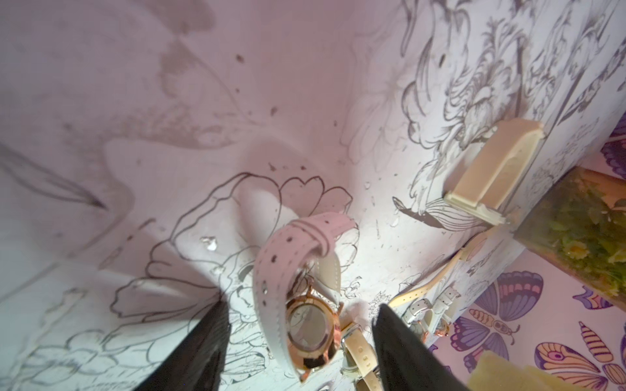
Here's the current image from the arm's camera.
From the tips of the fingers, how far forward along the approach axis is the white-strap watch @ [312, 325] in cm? 0.5
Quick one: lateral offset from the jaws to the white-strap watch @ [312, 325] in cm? right: 0.5
